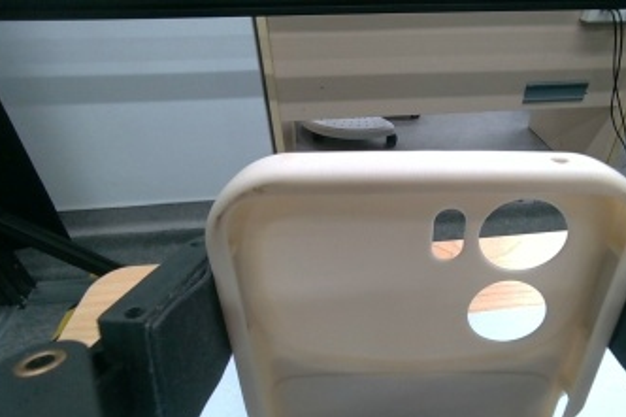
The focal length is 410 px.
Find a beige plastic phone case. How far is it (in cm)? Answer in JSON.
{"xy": [372, 372], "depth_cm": 9.3}
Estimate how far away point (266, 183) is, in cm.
6.6
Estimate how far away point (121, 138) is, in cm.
119.9
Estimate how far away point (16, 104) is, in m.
1.109
